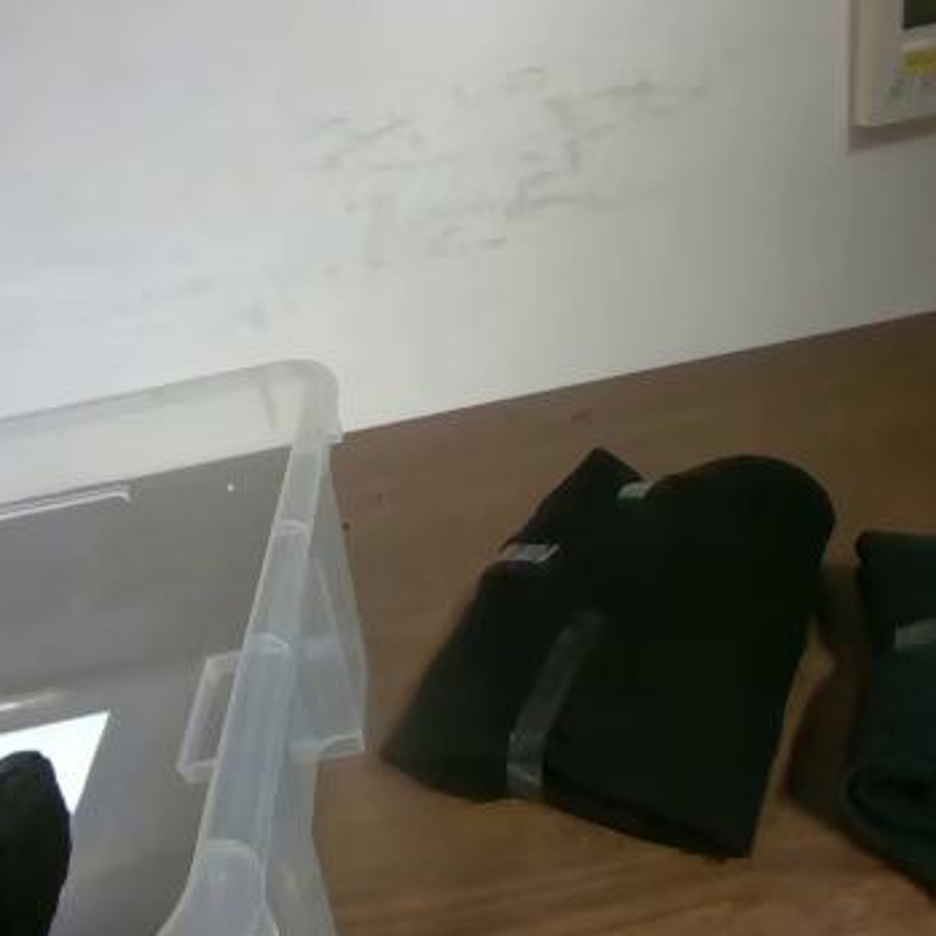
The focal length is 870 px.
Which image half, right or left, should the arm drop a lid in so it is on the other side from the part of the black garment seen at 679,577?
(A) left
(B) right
A
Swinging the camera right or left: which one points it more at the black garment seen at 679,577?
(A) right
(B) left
A
